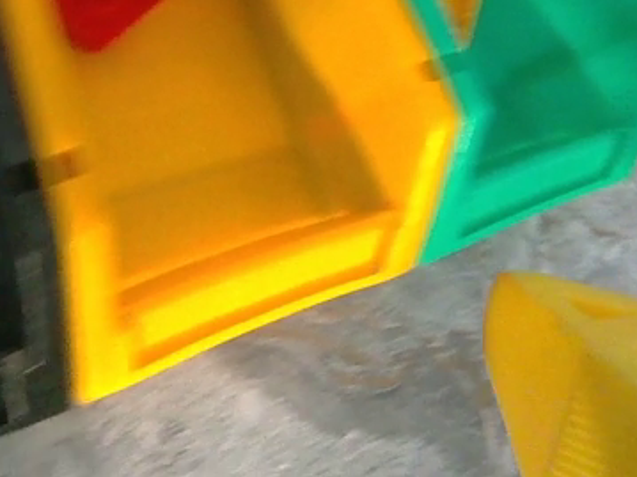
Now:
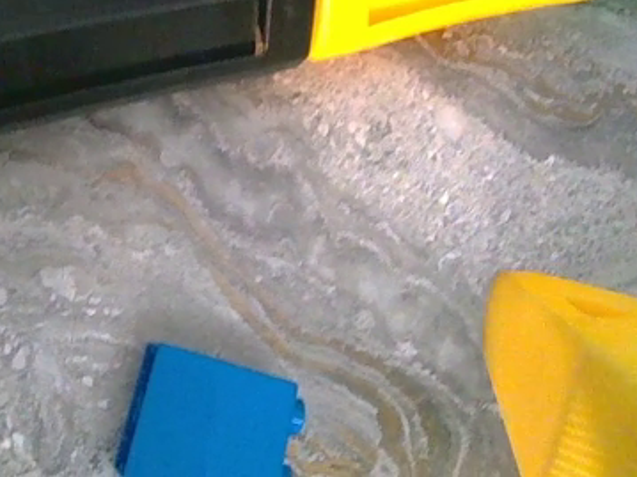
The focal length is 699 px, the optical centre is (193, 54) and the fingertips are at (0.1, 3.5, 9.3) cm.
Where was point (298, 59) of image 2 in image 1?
[61, 411]
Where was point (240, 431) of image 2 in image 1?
out of view
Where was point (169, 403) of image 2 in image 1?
out of view
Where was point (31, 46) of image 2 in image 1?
out of view
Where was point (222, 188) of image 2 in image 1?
out of view
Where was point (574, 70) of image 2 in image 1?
[381, 328]
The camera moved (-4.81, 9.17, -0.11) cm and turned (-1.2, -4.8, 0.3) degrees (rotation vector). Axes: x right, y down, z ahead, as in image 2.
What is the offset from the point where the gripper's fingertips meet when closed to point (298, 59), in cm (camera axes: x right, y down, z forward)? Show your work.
Same point in image 1: (61, 411)
Lens distortion: small
Without the rotation = (61, 411) rotated by (1.2, 4.8, -0.3) degrees = (124, 389)
Shift in y = 389 - 59 = 330 px
Pixels from centre = 389 - 54 = 335 px
Depth = (focal length * move down - pixels from centre * move ahead) / shift = (699 * 9.17 - 335 * (-0.11)) / 330 = (6409.83 - (-36.85)) / 330 = 6446.68 / 330 = 19.5 cm
Right of the camera = (x - centre x) * depth / focal length = (298 - 193) * 19.5 / 699 = 2.9 cm
Down from the camera = (y - centre y) * depth / focal length = (59 - 54) * 19.5 / 699 = 0.1 cm
Offset = (right, down, depth) - fingertips = (2.9, 0.1, 19.5) - (0.1, 3.5, 9.3) = (2.8, -3.4, 10.2) cm
Between the fingers? no
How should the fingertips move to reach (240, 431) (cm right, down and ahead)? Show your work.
Same point in image 1: out of view, so can't triangulate
Depth ~ 17.0 cm
Right of the camera = (x - centre x) * depth / focal length = (240 - 193) * 17.0 / 699 = 1.1 cm
Down from the camera = (y - centre y) * depth / focal length = (431 - 54) * 17.0 / 699 = 9.2 cm
Offset = (right, down, depth) - fingertips = (1.1, 9.2, 17.0) - (0.1, 3.5, 9.3) = (1.0, 5.7, 7.7) cm
Between the fingers? no
